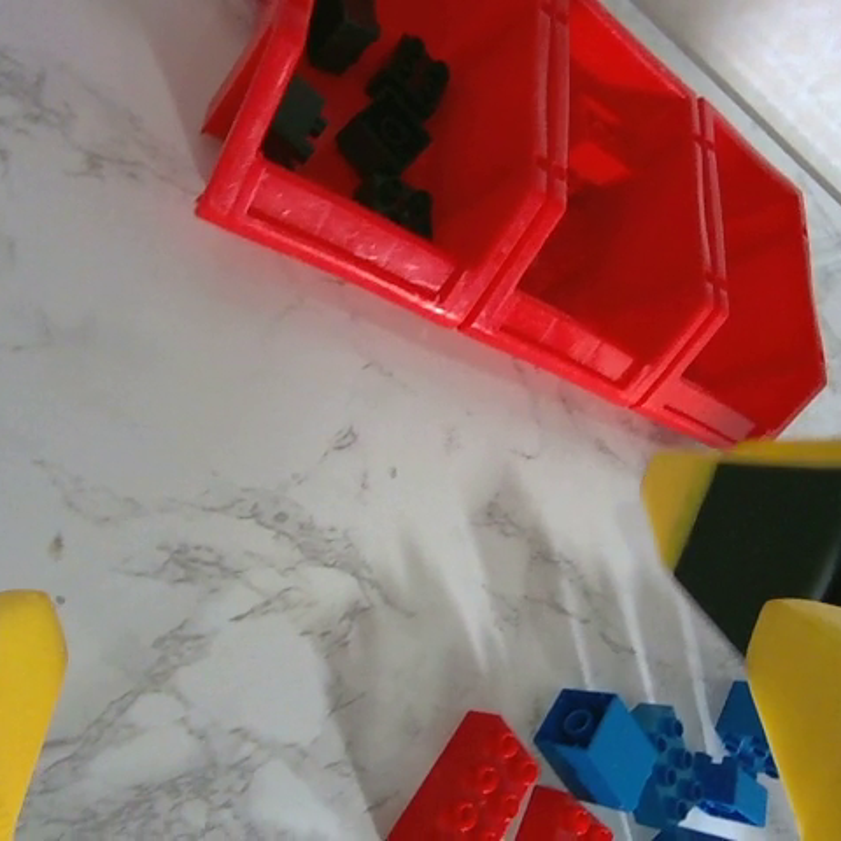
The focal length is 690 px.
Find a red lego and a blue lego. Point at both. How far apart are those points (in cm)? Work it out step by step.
Red lego: at (468, 798), depth ≈ 25.7 cm
Blue lego: at (601, 754), depth ≈ 28.9 cm
Gap in the image plane ≈ 6.0 cm
Depth gap = 28.9 − 25.7 = 3.2 cm
Distance = √(gap in the image plane² + depth gap²) = √(6.0² + 3.2²) = 6.8 cm
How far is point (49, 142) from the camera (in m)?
0.241
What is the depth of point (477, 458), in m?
0.329
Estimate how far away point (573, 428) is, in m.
0.378
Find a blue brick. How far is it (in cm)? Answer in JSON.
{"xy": [671, 792], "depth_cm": 32.8}
